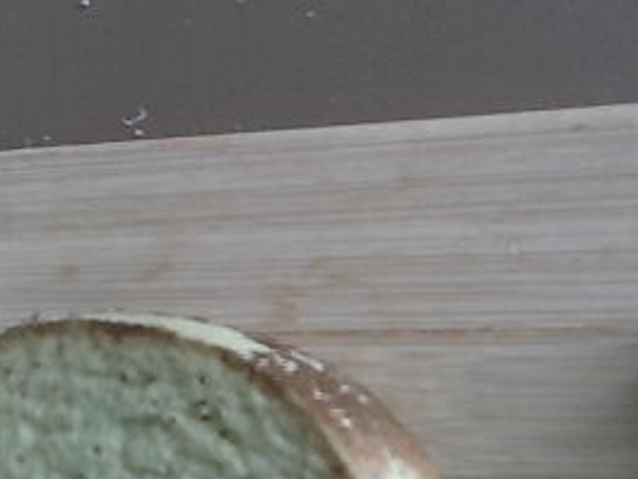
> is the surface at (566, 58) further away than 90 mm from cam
Yes
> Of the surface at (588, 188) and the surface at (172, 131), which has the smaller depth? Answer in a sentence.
Comparing how far the surface at (588, 188) and the surface at (172, 131) are from the camera, the nearer is the surface at (588, 188).
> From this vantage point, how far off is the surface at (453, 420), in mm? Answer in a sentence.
The distance from the camera to the surface at (453, 420) is 201 mm.
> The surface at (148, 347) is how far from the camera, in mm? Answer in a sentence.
The camera sees the surface at (148, 347) at a depth of 174 mm.
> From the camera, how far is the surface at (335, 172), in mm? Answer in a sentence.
The image puts the surface at (335, 172) at a depth of 207 mm.
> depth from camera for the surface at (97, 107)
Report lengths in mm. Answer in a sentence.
The surface at (97, 107) is at a depth of 236 mm.
